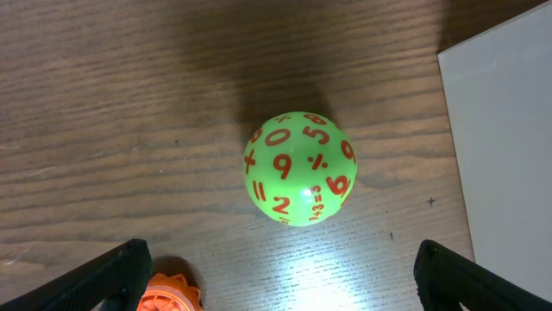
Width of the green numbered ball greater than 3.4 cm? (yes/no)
Yes
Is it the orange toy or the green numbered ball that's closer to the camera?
The green numbered ball
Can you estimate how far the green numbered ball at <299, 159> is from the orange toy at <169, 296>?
13.2 cm
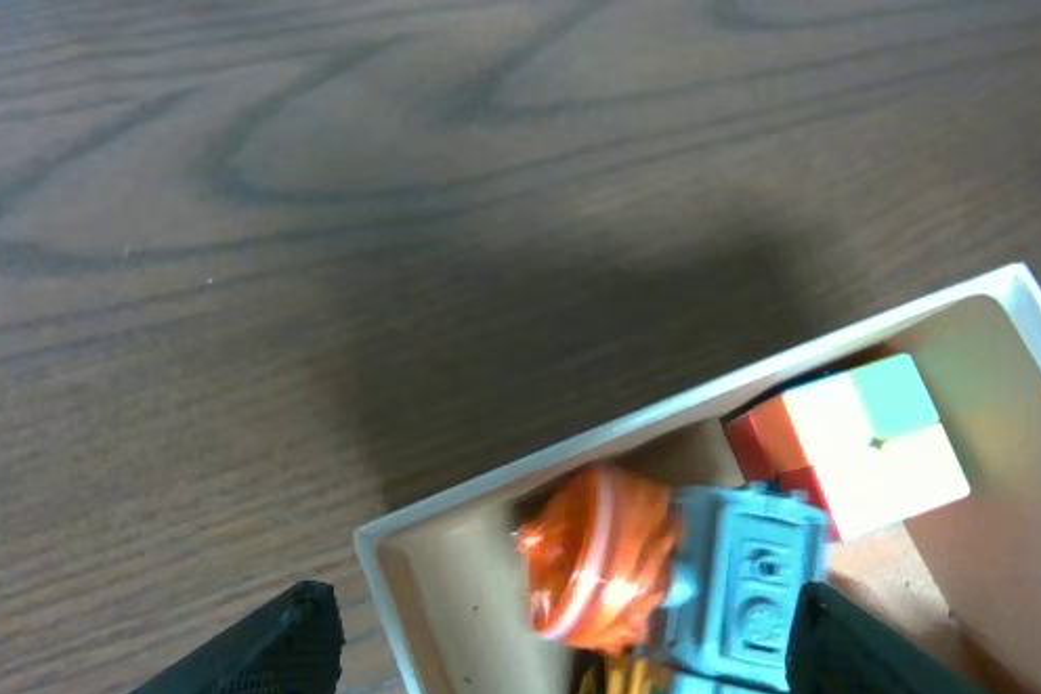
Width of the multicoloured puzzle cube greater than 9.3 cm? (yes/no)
No
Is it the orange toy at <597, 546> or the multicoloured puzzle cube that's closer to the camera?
The orange toy
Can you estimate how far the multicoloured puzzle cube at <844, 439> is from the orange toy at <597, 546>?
8.9 cm
